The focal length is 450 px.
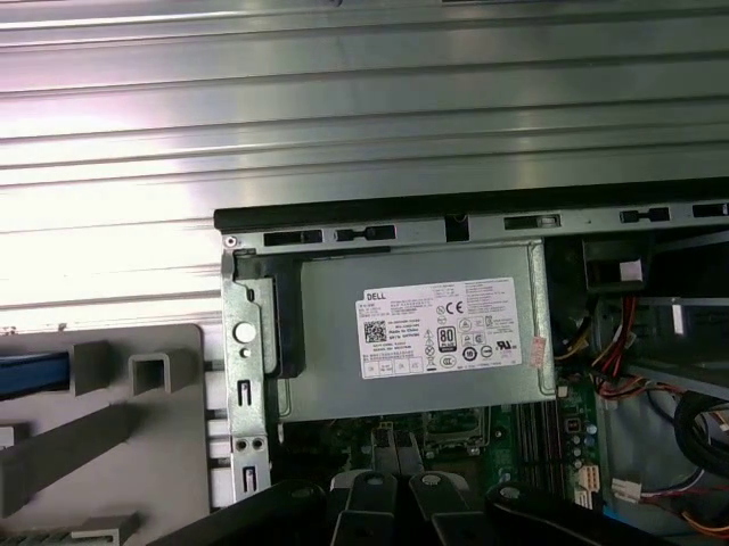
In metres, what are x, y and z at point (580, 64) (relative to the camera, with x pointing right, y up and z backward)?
(0.187, 0.187, -0.387)

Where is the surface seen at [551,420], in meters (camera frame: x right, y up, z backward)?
(0.146, -0.110, -0.349)

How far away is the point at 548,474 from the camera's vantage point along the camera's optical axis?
347mm

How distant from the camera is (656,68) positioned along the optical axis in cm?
38.8

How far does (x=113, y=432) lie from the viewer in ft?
1.116

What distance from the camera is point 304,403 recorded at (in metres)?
0.213

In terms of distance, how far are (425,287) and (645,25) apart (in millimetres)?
358

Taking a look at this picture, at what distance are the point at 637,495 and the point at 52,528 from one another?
1.512 feet

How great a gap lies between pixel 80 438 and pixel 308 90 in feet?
1.031

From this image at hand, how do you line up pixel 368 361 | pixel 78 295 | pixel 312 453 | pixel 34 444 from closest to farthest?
pixel 368 361 < pixel 34 444 < pixel 312 453 < pixel 78 295

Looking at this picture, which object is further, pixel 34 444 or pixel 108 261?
pixel 108 261

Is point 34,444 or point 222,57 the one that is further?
point 222,57

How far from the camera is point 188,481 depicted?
359 mm

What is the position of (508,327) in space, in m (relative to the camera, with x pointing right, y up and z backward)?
(0.070, -0.023, -0.217)

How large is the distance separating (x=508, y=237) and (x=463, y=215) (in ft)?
0.079

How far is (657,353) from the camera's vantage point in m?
0.352

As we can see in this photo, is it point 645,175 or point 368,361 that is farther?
point 645,175

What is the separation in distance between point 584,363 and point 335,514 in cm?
28.7

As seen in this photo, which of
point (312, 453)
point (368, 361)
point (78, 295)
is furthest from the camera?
point (78, 295)

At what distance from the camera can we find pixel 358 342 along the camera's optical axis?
0.706 ft

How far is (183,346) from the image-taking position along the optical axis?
36.5 centimetres

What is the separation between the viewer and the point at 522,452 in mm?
350

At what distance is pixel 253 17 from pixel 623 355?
0.403 m
